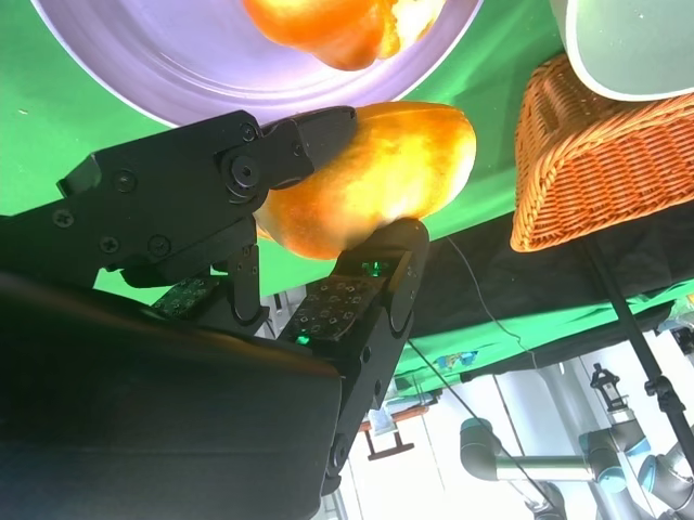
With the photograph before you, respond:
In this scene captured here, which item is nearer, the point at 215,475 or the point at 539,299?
the point at 215,475

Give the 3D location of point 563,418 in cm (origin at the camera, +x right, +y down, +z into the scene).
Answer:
(75.4, 57.3, 149.6)

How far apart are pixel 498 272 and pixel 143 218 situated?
2.724ft

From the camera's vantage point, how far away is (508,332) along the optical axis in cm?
84.0

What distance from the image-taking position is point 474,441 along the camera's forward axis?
1373 mm

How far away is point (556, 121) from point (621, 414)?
134.8 centimetres

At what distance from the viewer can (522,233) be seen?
0.34m

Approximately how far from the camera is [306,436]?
9.4 centimetres

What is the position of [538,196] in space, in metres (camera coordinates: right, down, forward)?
(0.128, -0.043, 0.289)

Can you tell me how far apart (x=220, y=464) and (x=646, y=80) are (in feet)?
0.76

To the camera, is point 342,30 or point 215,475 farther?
point 342,30

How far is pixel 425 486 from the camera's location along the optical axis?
1.79 metres

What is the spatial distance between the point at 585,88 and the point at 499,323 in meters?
0.63

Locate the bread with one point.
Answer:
[374, 174]

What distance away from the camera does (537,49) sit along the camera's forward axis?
10.76 inches

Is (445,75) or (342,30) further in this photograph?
(445,75)

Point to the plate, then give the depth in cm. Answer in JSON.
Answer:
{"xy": [163, 66], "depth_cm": 19.9}

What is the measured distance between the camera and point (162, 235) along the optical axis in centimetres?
10.1

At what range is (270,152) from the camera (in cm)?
11.9
